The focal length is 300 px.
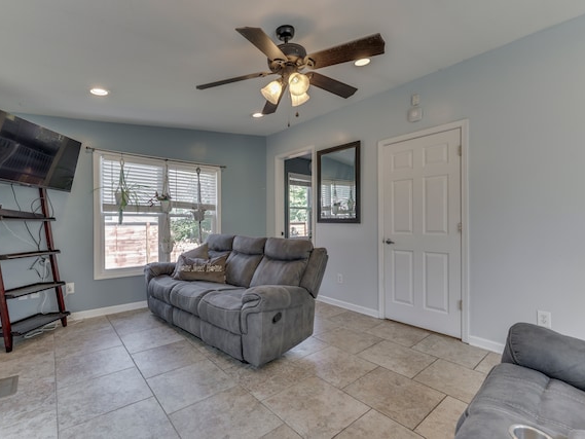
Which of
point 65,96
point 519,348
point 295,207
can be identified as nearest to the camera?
point 519,348

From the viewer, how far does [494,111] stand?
8.60 feet

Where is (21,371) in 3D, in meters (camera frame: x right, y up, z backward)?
(-2.07, -1.16, -2.21)

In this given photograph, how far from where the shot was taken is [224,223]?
15.0 ft

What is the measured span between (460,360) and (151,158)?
404cm

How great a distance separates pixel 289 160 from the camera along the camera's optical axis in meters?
5.62

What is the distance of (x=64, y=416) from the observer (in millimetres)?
1709

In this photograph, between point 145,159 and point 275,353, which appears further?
point 145,159

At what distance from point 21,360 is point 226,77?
2.99 meters

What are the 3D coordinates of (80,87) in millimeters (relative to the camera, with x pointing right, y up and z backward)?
(-1980, 1228, -2731)

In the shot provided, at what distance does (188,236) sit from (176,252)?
28 centimetres

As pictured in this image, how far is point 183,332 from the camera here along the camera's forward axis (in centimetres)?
299

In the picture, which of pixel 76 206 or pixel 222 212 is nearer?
pixel 76 206

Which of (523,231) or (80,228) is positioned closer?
(523,231)

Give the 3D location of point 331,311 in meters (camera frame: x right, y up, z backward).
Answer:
(0.48, -1.13, -3.73)

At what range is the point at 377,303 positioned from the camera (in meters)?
3.48

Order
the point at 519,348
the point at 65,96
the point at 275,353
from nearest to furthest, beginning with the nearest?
the point at 519,348 → the point at 275,353 → the point at 65,96

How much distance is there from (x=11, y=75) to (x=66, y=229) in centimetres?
165

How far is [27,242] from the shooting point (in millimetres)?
3164

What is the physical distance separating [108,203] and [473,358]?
4.15 m

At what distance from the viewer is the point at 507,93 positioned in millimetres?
2551

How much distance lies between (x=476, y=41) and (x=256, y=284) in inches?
110

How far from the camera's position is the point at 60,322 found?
3258 mm
